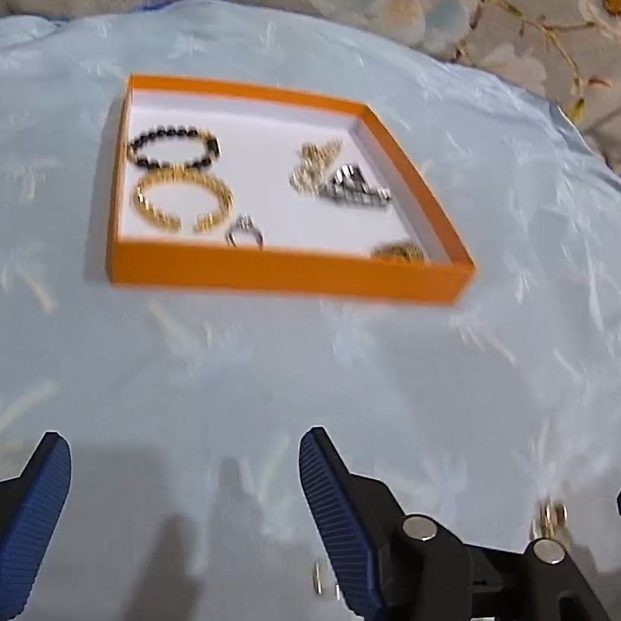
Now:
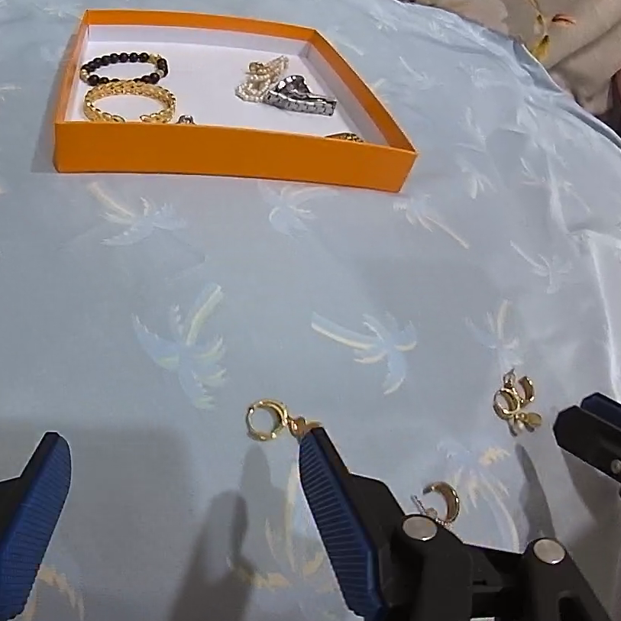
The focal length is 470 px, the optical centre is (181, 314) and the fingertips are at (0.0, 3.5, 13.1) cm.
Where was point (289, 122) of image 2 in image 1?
[347, 224]
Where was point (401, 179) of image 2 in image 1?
[456, 292]
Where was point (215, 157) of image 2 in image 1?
[279, 278]
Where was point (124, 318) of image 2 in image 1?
[196, 473]
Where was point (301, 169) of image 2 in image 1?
[363, 289]
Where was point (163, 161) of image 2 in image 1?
[225, 277]
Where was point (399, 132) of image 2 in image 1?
[455, 237]
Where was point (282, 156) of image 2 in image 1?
[347, 278]
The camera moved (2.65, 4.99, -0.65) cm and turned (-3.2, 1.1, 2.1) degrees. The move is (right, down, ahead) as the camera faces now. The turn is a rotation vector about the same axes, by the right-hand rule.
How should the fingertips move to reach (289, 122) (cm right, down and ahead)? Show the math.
Match in image 1: (347, 224)
Lens distortion: too large to triangulate
Depth by eye ≈ 30.2 cm
Right of the camera ≈ 7.5 cm
Down from the camera ≈ -13.3 cm
From the fingertips = (right, down, depth) − fingertips = (7.5, -13.3, 30.2) − (0.0, 3.5, 13.1) = (7.5, -16.8, 17.1) cm
If I closed now, would that point be between the fingertips? no
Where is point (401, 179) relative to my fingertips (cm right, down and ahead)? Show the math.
Match in image 1: (456, 292)
Lens distortion: too large to triangulate
Depth by eye ≈ 26.0 cm
Right of the camera ≈ 13.6 cm
Down from the camera ≈ -8.3 cm
From the fingertips = (right, down, depth) − fingertips = (13.6, -8.3, 26.0) − (0.0, 3.5, 13.1) = (13.6, -11.8, 12.9) cm
If I closed now, would that point be between the fingertips? no
